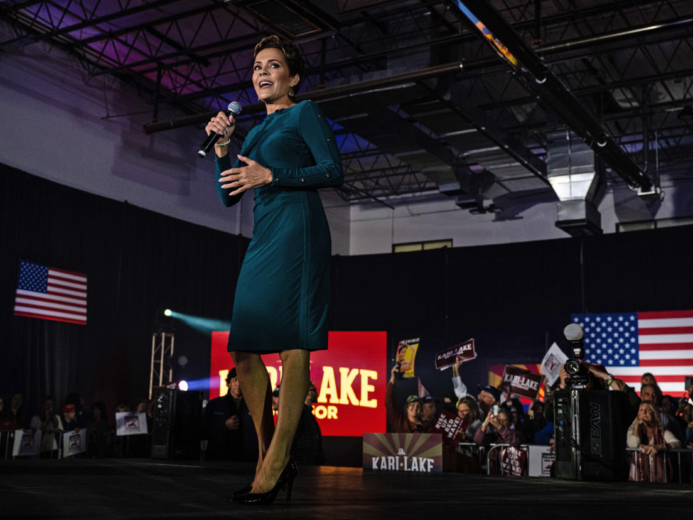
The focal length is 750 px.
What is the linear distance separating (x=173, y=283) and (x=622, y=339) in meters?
7.27

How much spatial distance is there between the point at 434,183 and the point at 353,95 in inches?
295

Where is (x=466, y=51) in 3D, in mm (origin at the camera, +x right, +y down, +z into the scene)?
(1775, -3073, 11095)

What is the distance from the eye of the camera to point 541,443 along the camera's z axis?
23.9 feet

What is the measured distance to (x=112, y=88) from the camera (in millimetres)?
12110

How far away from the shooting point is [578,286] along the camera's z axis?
12.5m

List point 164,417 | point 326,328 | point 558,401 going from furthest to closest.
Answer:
1. point 164,417
2. point 558,401
3. point 326,328

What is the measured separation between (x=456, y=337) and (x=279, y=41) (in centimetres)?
1141

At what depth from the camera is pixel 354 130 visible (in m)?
11.9

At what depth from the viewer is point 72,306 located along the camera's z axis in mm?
10619

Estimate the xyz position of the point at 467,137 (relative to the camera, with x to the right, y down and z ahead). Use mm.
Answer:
(1911, -1921, 11820)

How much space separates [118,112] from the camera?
12.2 metres

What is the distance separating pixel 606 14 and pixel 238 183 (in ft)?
31.9

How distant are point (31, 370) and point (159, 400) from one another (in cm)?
487

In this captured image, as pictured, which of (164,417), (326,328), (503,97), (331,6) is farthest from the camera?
(503,97)

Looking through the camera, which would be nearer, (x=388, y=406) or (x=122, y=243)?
(x=388, y=406)

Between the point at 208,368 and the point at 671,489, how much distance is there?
10816 millimetres

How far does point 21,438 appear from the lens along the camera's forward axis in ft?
27.0

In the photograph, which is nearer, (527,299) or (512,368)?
(512,368)

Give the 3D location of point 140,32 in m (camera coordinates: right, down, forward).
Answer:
(-3.04, -3.36, 11.13)

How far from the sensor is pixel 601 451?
153 inches

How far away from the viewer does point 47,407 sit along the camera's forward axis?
9650mm

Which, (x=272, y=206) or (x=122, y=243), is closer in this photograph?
(x=272, y=206)
